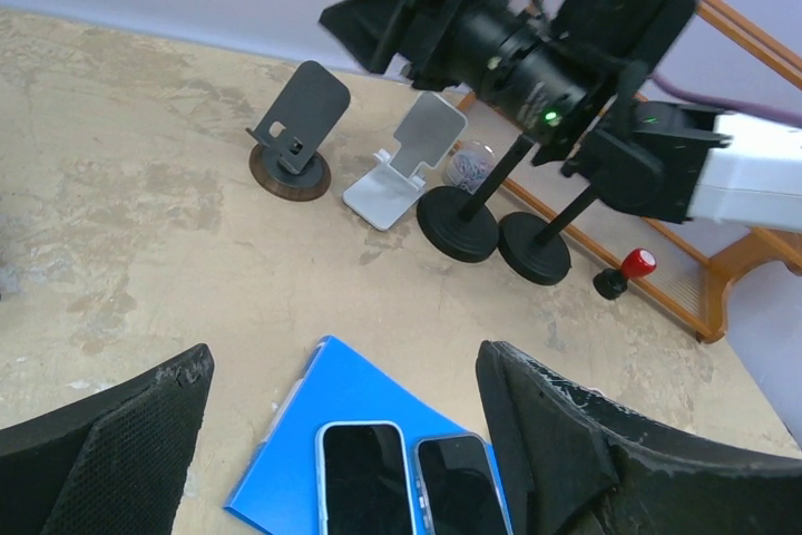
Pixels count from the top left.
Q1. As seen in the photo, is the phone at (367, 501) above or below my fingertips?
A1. Below.

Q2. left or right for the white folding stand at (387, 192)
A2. Right.

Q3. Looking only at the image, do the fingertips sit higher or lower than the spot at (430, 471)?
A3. Higher.

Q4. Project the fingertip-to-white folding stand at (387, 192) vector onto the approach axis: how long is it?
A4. About 38.1 cm.

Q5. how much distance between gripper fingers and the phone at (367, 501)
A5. About 25.8 cm.

